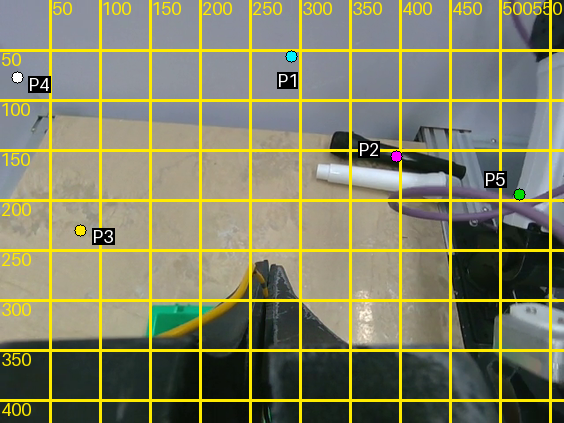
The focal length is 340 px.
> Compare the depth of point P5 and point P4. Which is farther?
point P4
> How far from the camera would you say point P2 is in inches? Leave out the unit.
23.1
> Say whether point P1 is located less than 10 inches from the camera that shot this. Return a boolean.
false
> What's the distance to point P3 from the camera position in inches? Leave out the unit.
20.7
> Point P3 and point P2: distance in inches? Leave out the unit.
20.6
